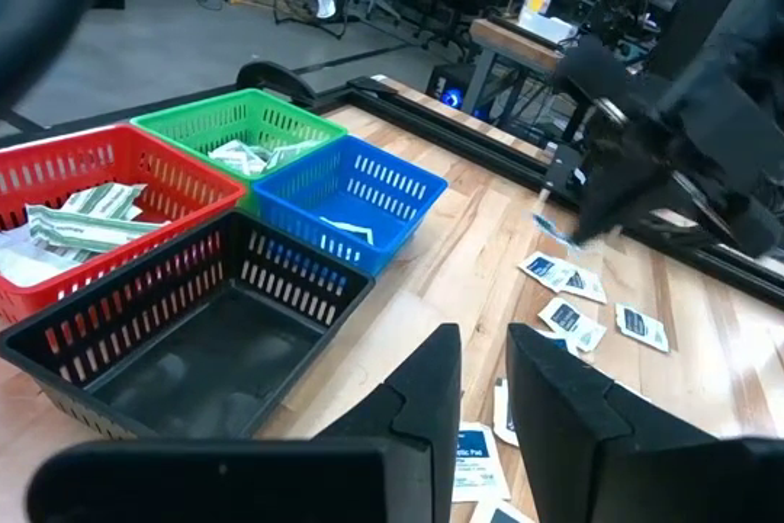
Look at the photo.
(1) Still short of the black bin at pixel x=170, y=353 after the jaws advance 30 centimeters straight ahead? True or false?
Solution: false
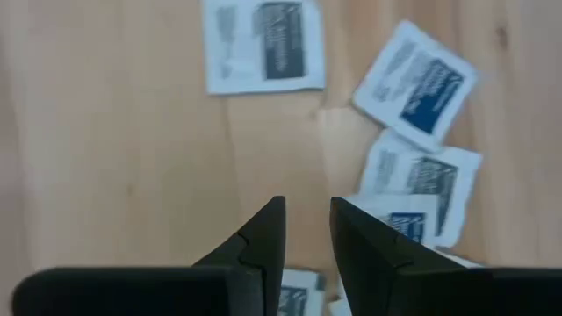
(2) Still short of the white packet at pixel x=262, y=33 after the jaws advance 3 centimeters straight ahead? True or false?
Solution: true
